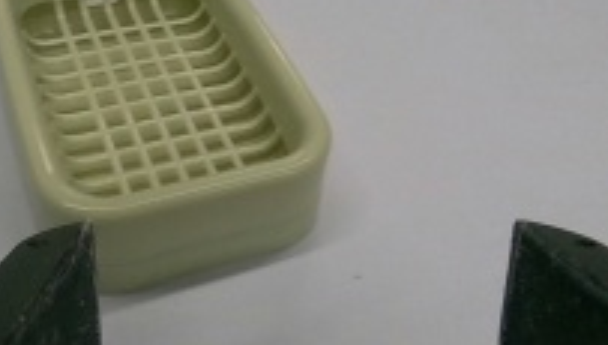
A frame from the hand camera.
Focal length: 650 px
1. Along the viewing direction, how far away is the surface at x=444, y=91?
approximately 10.3 inches
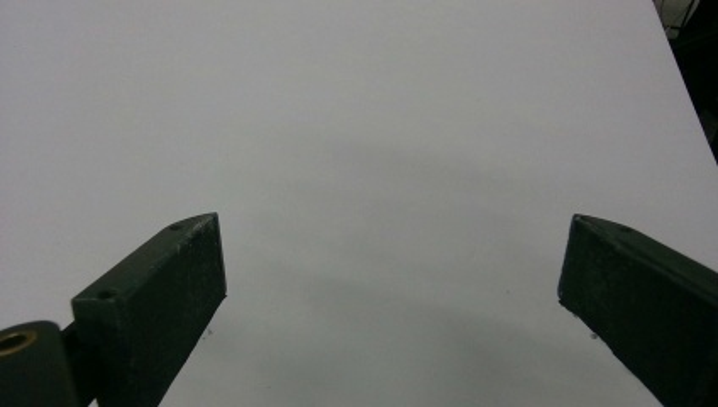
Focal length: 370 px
2. Along the viewing direction, how far away is the surface at x=551, y=334?
approximately 4.8 inches
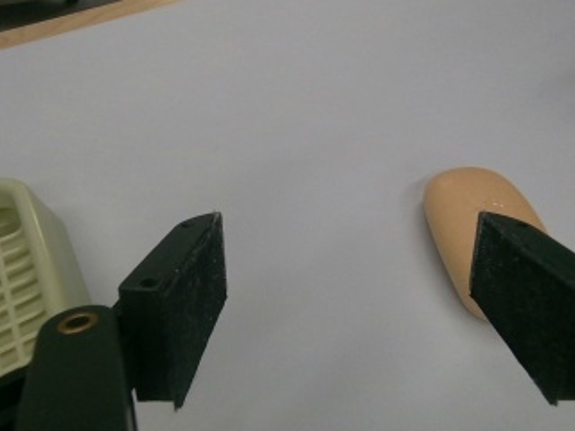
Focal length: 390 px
3. Along the viewing direction, how far away is the surface at x=60, y=291?
approximately 6.5 inches
